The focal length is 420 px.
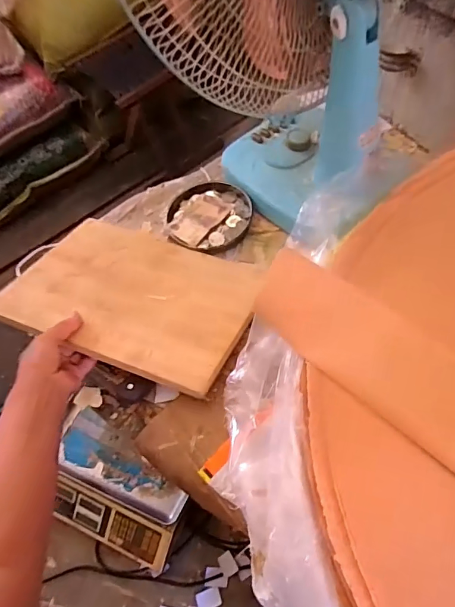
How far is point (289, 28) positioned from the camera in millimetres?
591

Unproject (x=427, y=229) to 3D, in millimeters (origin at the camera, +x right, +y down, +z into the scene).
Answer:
(287, -102, 586)

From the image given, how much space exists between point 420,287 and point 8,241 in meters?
1.381

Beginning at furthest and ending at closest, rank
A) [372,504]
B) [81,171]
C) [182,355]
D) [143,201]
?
[81,171] → [143,201] → [182,355] → [372,504]

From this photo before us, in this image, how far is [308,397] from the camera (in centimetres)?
44.0

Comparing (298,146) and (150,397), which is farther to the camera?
(298,146)

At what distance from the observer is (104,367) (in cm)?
60.4

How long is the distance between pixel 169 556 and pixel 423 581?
0.620m

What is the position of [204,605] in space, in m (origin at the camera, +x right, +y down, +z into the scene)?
(-0.045, 0.600, 0.776)

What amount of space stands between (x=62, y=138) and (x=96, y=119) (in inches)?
5.81

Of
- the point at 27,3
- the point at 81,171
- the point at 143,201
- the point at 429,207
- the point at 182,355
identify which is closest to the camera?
the point at 182,355

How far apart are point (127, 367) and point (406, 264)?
15.64 inches

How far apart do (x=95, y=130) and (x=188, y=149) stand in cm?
29.9

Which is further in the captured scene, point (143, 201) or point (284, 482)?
point (143, 201)

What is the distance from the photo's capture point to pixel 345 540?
362 millimetres

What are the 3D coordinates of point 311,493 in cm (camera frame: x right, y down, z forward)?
(8.4, 18.9, 38.7)

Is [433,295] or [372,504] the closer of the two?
[372,504]

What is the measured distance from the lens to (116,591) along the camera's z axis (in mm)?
816

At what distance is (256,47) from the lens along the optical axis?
595 millimetres

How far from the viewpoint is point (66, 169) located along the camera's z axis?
1488 mm

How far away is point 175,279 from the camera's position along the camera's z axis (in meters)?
0.625

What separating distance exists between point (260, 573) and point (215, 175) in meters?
0.616

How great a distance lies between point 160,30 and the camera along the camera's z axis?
0.554m
